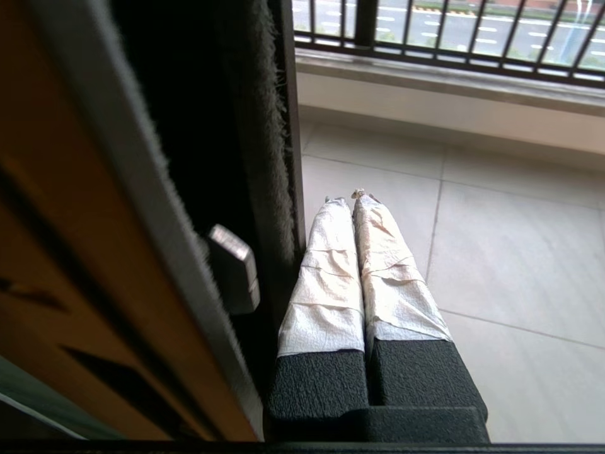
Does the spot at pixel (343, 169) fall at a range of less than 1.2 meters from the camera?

Nope

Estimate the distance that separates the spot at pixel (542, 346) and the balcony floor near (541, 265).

0.3 meters

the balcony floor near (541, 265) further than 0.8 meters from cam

Yep

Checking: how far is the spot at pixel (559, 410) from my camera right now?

1.1 meters

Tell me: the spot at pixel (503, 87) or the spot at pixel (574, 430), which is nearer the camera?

The spot at pixel (574, 430)

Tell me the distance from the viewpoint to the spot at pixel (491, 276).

1.4 meters

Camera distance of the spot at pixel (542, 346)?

1.2 meters

